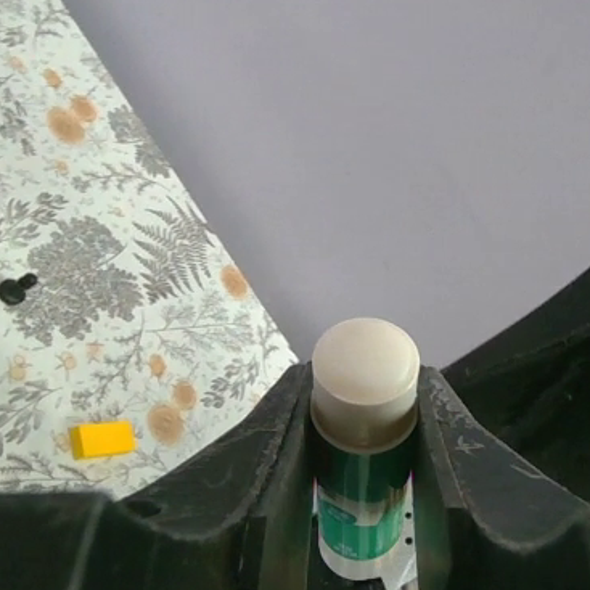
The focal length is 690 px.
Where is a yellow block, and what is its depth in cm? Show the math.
Location: (102, 439)
Opposite edges: (71, 443), (133, 434)
Apparent size = sqrt((133 - 71)^2 + (443 - 434)^2) = 63 px
Physical size: about 4.9 cm
Distance = focal length * physical size / apparent size = 690 * 4.9 / 63 = 53.7 cm
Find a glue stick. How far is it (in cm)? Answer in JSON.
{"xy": [367, 359], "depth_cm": 11.1}
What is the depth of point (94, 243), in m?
0.636
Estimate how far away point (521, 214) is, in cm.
73.6
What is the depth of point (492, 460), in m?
0.093
